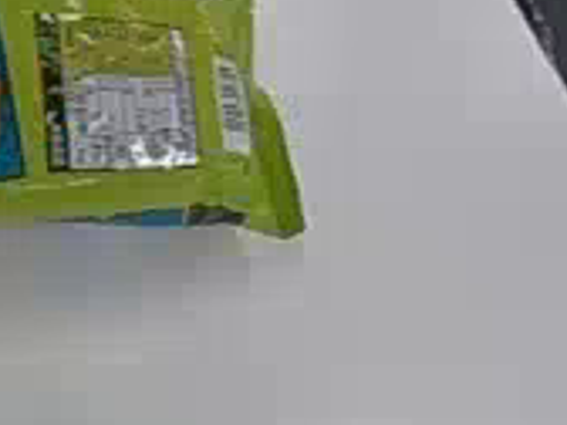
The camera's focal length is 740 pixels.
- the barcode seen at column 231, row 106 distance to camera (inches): 12.1
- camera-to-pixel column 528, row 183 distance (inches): 19.1
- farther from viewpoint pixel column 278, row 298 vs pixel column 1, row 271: pixel column 278, row 298
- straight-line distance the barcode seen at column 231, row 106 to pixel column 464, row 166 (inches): 7.9
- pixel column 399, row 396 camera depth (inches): 14.5
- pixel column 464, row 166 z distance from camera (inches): 18.1
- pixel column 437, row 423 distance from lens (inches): 14.7
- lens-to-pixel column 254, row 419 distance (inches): 12.6
